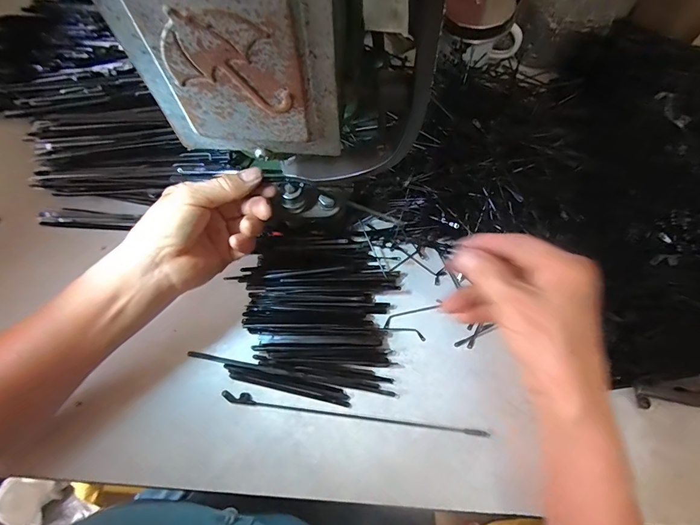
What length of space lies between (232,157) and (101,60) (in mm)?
183

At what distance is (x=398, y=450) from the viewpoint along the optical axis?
0.952 ft

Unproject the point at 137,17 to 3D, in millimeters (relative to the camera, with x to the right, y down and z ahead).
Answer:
(-79, -90, 140)

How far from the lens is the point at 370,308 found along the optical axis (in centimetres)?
32.8

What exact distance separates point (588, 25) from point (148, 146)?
0.44 metres

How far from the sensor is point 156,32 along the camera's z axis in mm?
143

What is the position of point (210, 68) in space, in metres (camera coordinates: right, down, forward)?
(-0.057, -0.080, 0.157)

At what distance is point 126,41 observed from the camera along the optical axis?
154mm

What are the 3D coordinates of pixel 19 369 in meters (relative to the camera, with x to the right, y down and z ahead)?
(-0.206, 0.066, 0.237)

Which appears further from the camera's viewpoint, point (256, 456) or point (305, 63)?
point (256, 456)

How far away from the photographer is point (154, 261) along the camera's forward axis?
0.25 metres

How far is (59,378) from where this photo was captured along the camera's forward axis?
0.816ft

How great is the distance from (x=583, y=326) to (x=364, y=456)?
18.1cm

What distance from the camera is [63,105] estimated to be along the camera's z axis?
371mm

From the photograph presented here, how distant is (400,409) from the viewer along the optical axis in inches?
11.86

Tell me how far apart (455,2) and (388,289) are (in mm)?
320

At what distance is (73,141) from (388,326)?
33.6cm

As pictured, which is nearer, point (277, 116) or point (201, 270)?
point (277, 116)

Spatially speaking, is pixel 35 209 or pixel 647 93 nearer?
pixel 647 93

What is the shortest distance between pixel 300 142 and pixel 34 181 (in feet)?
0.96

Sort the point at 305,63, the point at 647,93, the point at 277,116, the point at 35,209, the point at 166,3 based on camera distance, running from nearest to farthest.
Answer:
1. the point at 166,3
2. the point at 305,63
3. the point at 277,116
4. the point at 647,93
5. the point at 35,209

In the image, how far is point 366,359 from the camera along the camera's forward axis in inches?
12.40

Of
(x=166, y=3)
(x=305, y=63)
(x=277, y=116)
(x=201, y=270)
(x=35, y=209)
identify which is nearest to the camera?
(x=166, y=3)
